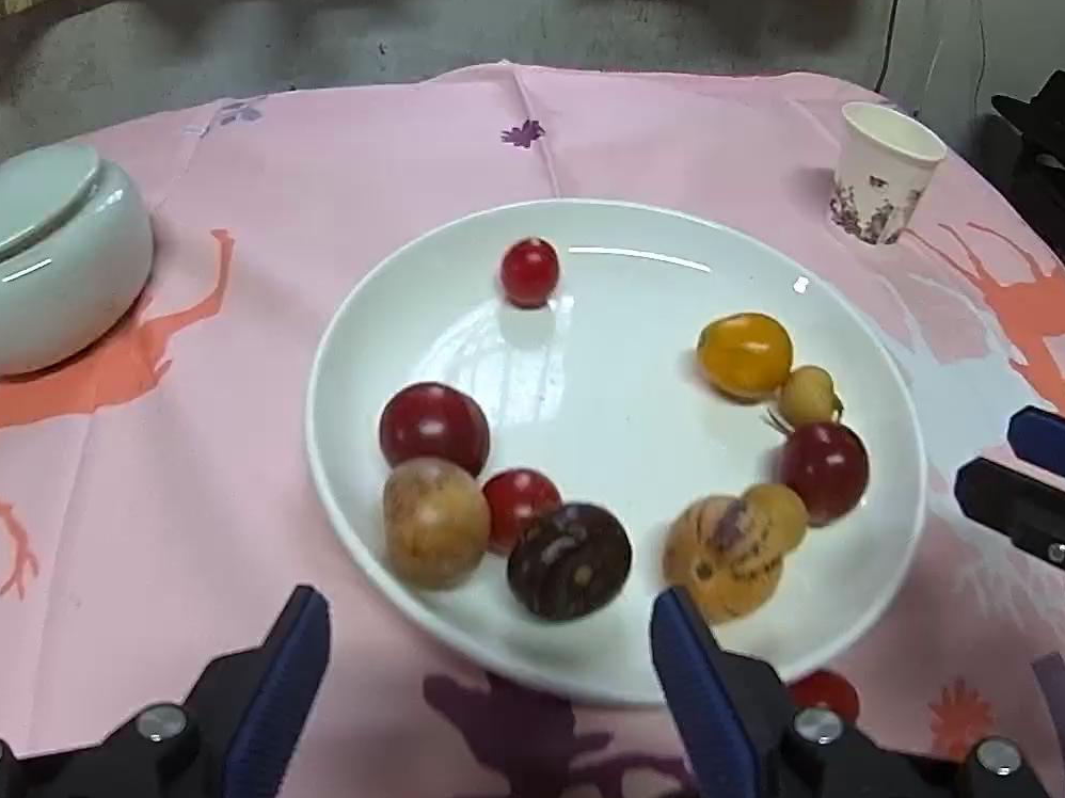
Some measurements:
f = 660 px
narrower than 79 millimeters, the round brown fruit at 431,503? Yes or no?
Yes.
